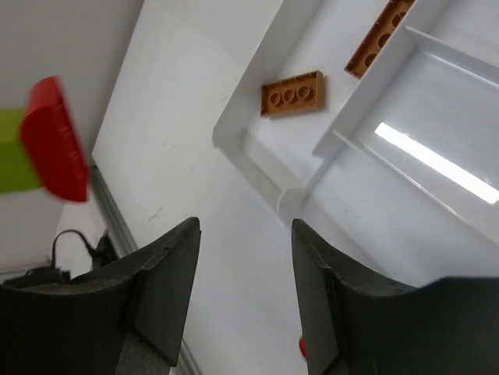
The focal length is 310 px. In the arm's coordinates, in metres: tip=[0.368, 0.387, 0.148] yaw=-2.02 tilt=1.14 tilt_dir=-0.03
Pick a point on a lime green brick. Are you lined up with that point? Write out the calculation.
Lime green brick: at (18, 175)
Spot straight below the gripper: (354, 223)
Offset right in the picture ≈ -0.085 m
Offset up in the picture ≈ 0.024 m
Picture right, in the arm's axes = (cos(yaw), sin(yaw)) = (cos(-2.02), sin(-2.02)) = (-0.434, -0.901)
Picture up, in the arm's axes = (-sin(yaw), cos(yaw)) = (0.901, -0.434)
Move = offset right × picture right + offset up × picture up = -0.085 × (-0.434, -0.901) + 0.024 × (0.901, -0.434) = (0.059, 0.066) m
Goal = tip + move = (0.368, 0.387) + (0.059, 0.066) = (0.427, 0.453) m
Distance to move = √(0.059² + 0.066²) = 0.089 m
Lined up (within 0.02 m)? 0.089 ≥ 0.02, so no
